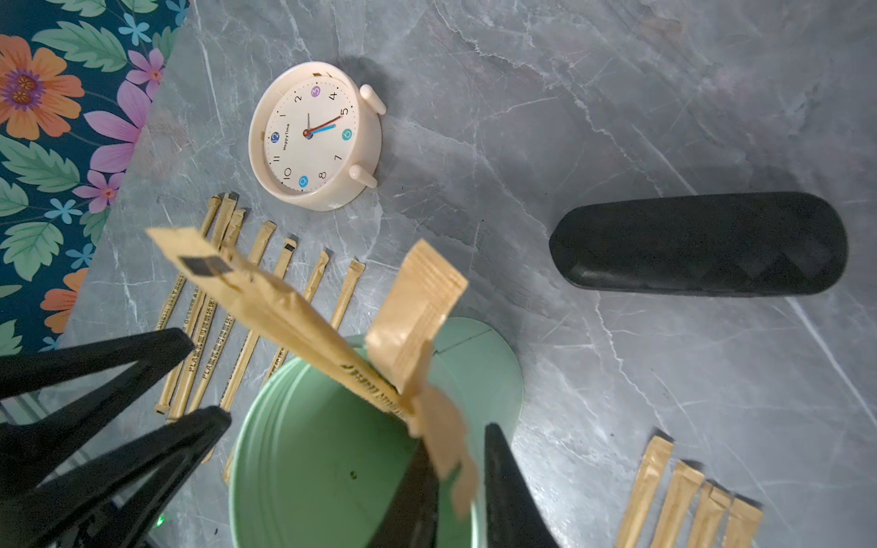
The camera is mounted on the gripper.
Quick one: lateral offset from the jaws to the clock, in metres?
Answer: Left: 0.131 m
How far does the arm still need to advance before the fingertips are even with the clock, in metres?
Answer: 0.248 m
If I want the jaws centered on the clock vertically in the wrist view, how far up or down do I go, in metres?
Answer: Up: 0.069 m
